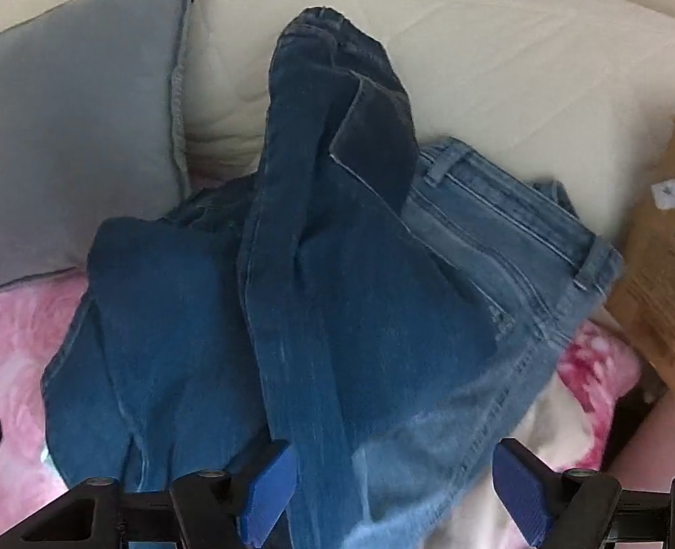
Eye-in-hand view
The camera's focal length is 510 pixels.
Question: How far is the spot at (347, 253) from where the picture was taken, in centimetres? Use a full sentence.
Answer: The spot at (347, 253) sits 26.7 cm from the camera.

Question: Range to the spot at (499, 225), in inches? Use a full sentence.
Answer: From where the picture was taken, the spot at (499, 225) is about 15.5 in away.

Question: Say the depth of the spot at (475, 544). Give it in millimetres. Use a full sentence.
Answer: The spot at (475, 544) sits 327 mm from the camera.

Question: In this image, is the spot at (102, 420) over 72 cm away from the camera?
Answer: no

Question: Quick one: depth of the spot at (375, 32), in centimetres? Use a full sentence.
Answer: The range from the camera to the spot at (375, 32) is 44.9 cm.

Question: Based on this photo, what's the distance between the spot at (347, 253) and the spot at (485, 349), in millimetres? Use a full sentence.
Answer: As the crow flies, the spot at (347, 253) to the spot at (485, 349) is 101 mm.

